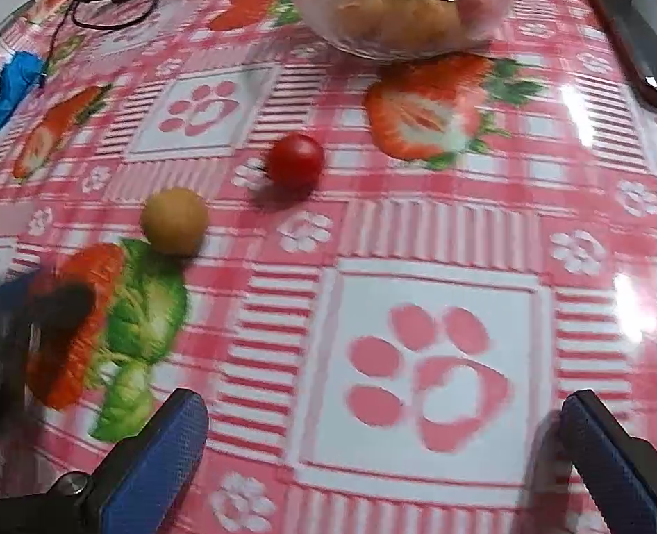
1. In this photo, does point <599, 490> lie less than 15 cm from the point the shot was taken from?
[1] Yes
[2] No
1
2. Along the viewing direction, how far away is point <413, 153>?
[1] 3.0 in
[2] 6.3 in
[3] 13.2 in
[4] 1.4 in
2
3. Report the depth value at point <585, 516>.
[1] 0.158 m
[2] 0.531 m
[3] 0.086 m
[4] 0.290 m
3
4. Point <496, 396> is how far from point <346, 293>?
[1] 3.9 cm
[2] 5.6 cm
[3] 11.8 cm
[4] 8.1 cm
2
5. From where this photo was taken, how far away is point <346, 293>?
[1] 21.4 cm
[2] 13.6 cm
2
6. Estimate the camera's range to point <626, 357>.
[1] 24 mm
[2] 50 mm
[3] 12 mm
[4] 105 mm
4
